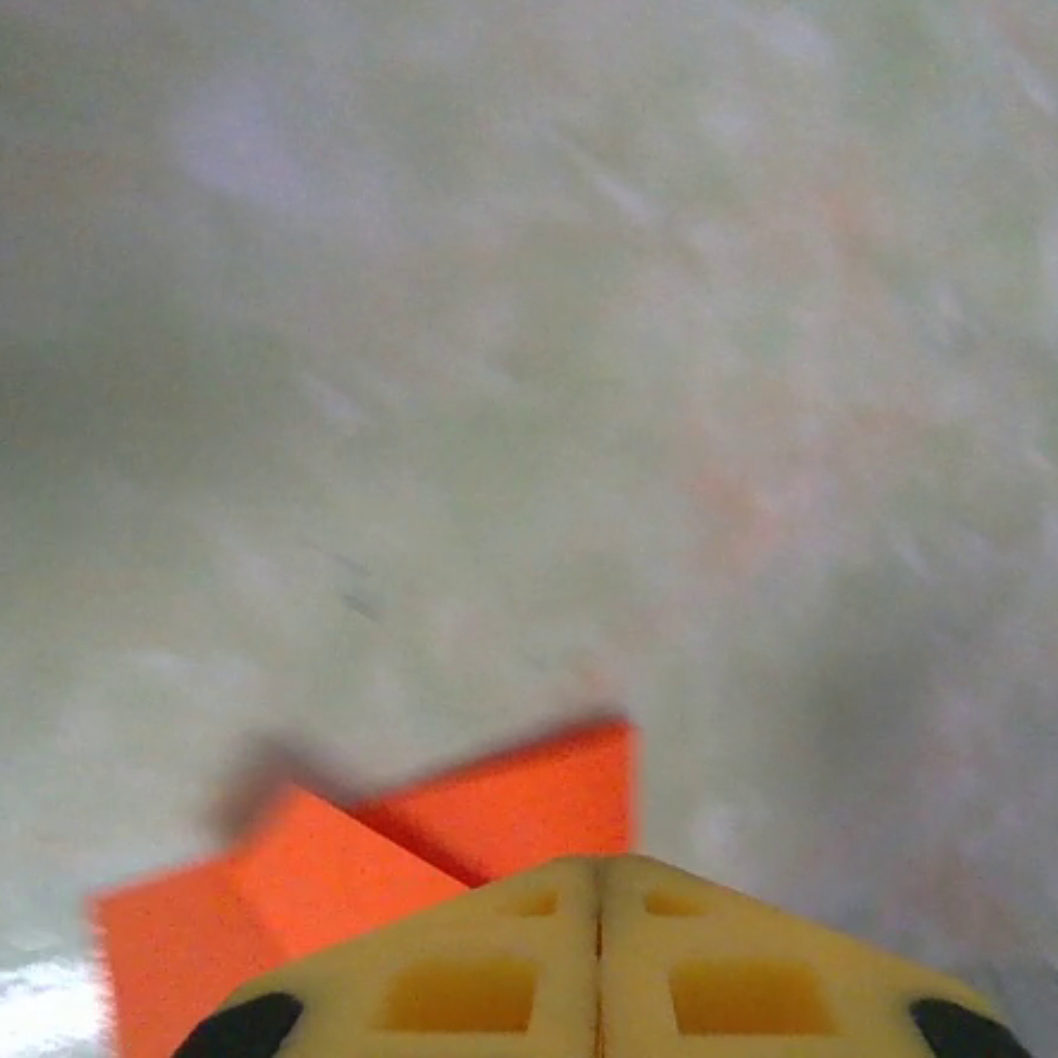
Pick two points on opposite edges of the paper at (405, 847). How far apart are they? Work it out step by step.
Physical size ≈ 9.8 cm
Edge pixels: (104, 1000), (631, 734)
Size in the image = √((631 − 104)² + (1000 − 734)²) = 590 px
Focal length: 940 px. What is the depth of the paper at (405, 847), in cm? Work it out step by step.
Distance = focal length × physical size ÷ size in the image = 940 × 9.8 ÷ 590 = 15.6 cm
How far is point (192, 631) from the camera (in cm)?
13.2
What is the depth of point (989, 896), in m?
0.309
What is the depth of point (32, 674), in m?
0.120
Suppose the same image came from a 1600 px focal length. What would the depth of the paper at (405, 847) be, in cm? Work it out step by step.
Distance = focal length × physical size ÷ size in the image = 1600 × 9.8 ÷ 590 = 26.6 cm
